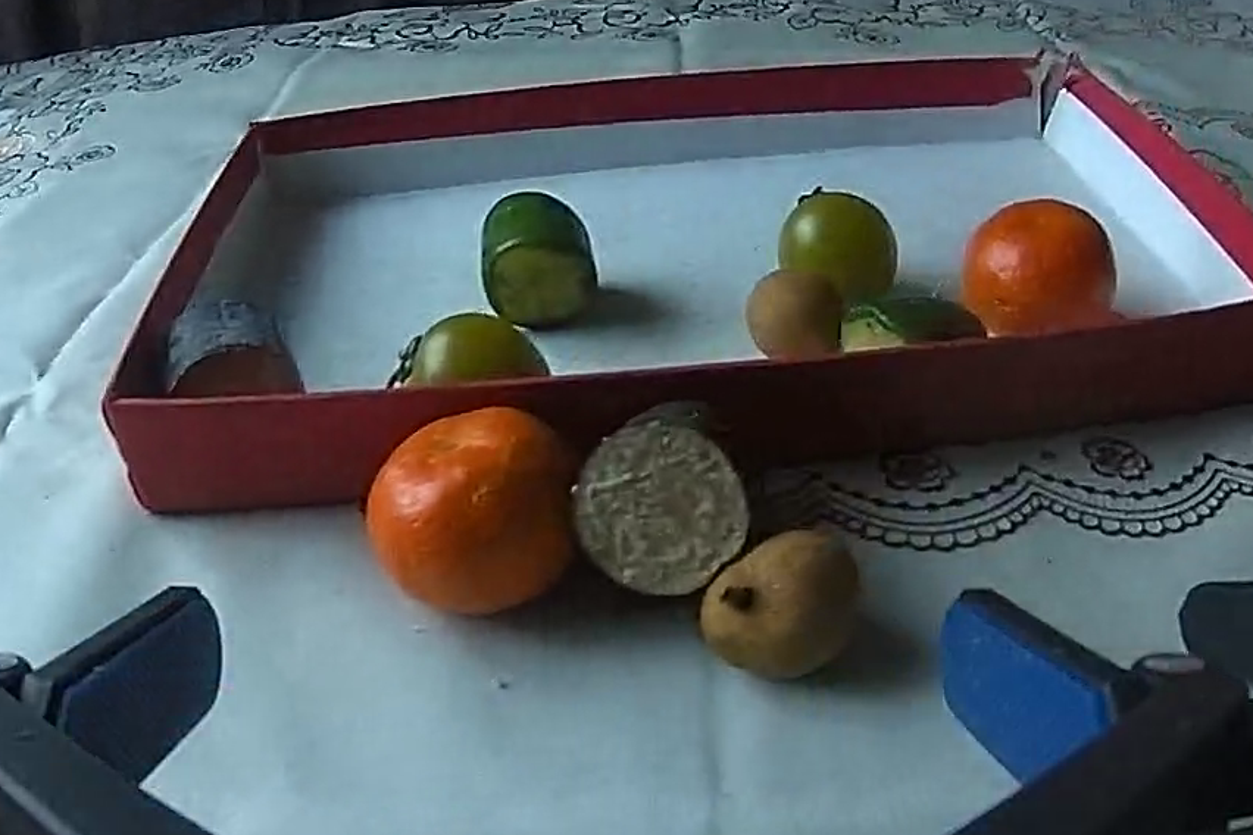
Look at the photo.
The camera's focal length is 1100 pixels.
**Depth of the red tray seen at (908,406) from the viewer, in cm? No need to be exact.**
Around 25 centimeters

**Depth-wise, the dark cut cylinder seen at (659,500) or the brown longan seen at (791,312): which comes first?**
The dark cut cylinder

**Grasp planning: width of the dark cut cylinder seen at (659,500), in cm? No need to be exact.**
Around 3 centimeters

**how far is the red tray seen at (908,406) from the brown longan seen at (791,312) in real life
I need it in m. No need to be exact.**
Around 0.05 meters

